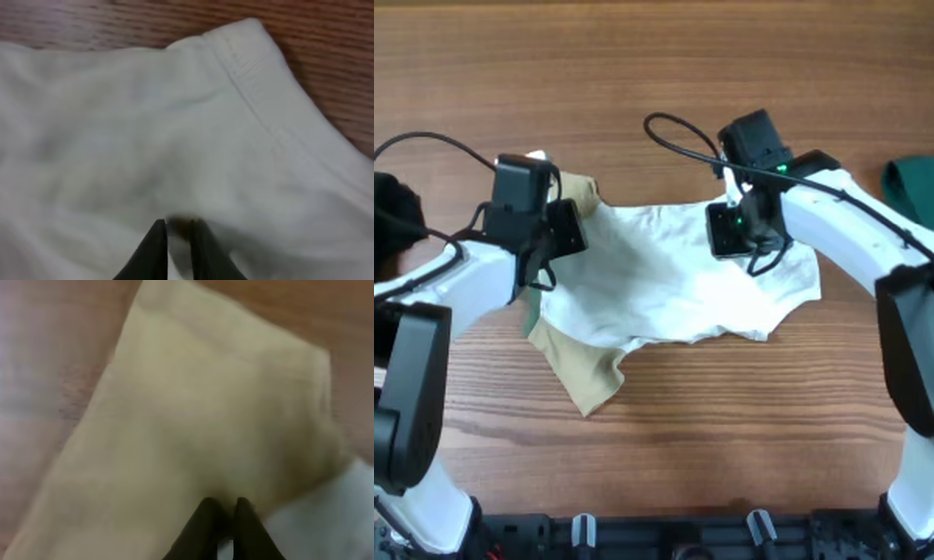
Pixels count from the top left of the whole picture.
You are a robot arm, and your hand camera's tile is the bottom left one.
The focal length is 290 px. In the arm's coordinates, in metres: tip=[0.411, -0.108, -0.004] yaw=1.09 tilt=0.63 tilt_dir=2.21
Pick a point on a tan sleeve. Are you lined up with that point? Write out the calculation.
Tan sleeve: at (201, 427)
Where the gripper would land if lowered straight down: (214, 502)
Error right in the picture: about -0.006 m
Error up in the picture: about 0.029 m
Picture right, in the arm's axes = (cos(yaw), sin(yaw)) = (cos(1.09), sin(1.09)) = (0.462, 0.887)
Picture up, in the arm's axes = (-sin(yaw), cos(yaw)) = (-0.887, 0.462)
Move = error right * picture right + error up * picture up = -0.006 * (0.462, 0.887) + 0.029 * (-0.887, 0.462) = (-0.028, 0.008) m
New position = tip + move = (0.411, -0.108) + (-0.028, 0.008) = (0.383, -0.100) m
Distance to move = sqrt((-0.028)^2 + 0.008^2) = 0.029 m
Lined up (within 0.02 m)? 0.029 >= 0.02, so no
